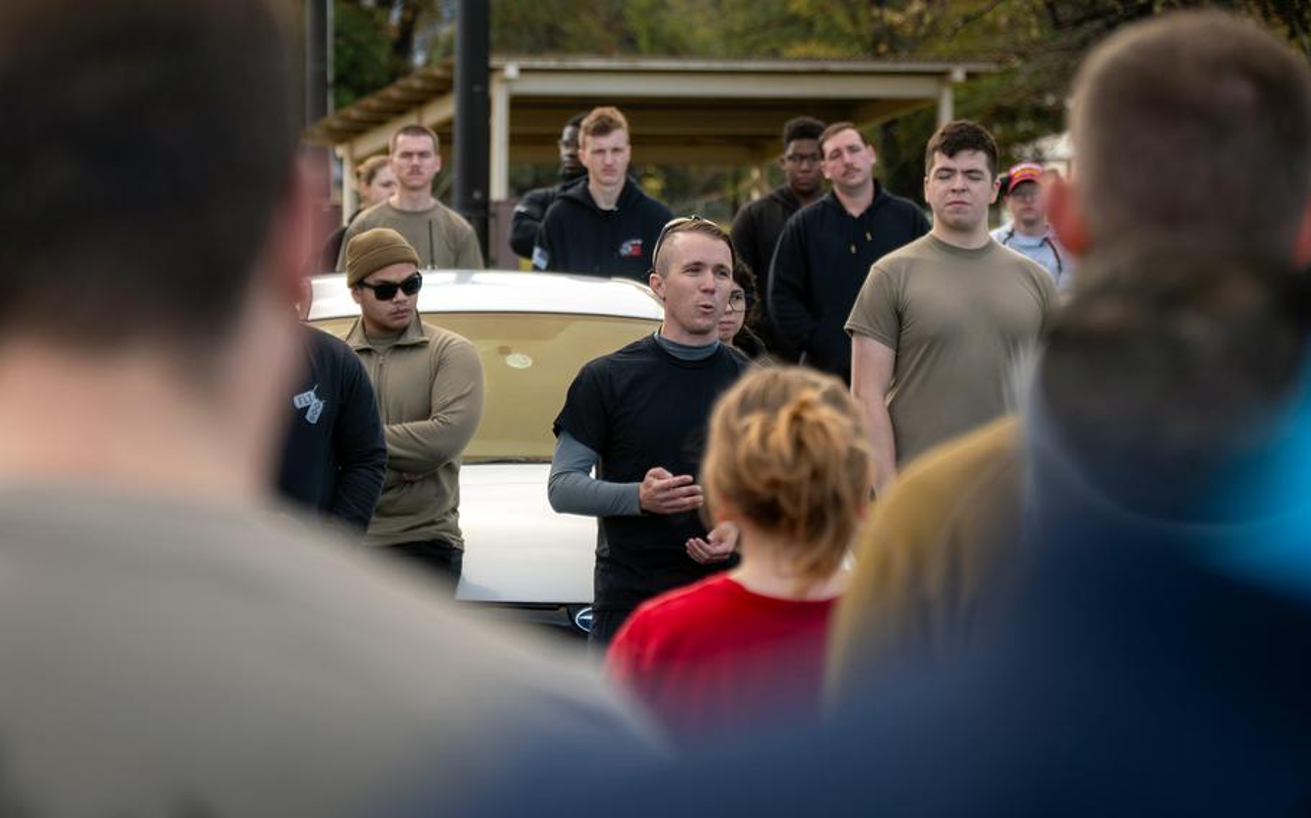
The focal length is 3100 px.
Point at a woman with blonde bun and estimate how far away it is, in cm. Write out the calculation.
Position in the image: (780, 569)
Opposite edges: (690, 739), (823, 376)
Size in the image = √((823 - 690)² + (739 - 376)²) = 387 px
True size ≈ 53.4 cm
Distance = focal length · true size / size in the image = 3100 · 53.4 / 387 = 427.8 cm
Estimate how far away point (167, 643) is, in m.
2.752
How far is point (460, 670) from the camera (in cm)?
277.0
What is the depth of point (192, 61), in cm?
287.3
